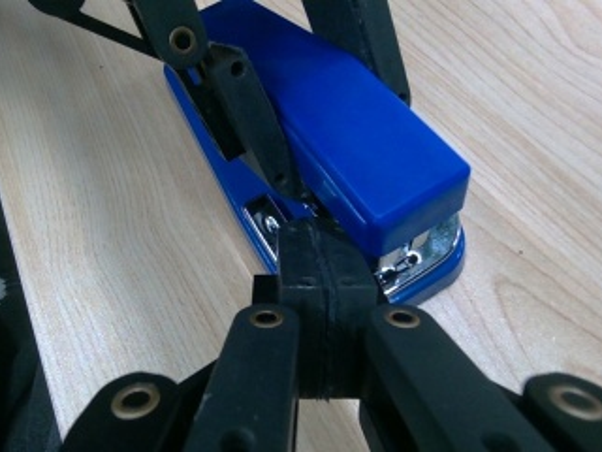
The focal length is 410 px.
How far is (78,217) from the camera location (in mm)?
145

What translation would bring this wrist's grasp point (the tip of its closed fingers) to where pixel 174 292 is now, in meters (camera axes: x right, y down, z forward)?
(-0.043, 0.015, 0.017)

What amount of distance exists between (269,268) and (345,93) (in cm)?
5.8

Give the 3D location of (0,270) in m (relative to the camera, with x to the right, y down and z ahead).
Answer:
(-0.183, 0.027, 0.236)

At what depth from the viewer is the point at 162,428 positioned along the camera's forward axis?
44 mm

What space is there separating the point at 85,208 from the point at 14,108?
7.1 cm

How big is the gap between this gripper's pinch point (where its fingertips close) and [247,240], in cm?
3.0

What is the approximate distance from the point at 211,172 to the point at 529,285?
11.0 centimetres

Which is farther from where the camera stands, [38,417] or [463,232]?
[38,417]

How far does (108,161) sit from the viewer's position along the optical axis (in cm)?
15.6

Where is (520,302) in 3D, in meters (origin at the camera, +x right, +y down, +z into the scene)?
(0.063, 0.022, 0.122)

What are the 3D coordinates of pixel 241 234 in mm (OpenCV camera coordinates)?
(-20, 3, 137)

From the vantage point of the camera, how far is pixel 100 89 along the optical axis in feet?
0.572

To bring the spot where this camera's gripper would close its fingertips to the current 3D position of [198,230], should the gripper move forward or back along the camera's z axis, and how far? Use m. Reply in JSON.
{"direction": "forward", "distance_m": 0.027}

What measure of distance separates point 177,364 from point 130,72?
0.429 ft

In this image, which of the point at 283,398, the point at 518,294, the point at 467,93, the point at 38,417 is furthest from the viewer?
the point at 38,417

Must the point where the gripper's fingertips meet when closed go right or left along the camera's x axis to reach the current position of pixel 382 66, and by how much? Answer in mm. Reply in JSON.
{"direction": "right", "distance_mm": 17}

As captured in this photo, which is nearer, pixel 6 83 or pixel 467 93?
pixel 467 93

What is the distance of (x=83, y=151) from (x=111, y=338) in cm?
7.9

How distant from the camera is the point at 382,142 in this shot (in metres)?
0.083

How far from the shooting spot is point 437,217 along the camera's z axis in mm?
82

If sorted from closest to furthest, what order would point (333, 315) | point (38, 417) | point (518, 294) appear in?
point (333, 315)
point (518, 294)
point (38, 417)

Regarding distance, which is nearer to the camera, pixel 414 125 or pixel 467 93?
pixel 414 125

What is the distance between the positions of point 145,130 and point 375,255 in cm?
12.4

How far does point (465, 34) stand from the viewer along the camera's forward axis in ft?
0.569

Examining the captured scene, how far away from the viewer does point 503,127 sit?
0.151m

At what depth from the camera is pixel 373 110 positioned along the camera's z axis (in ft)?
0.284
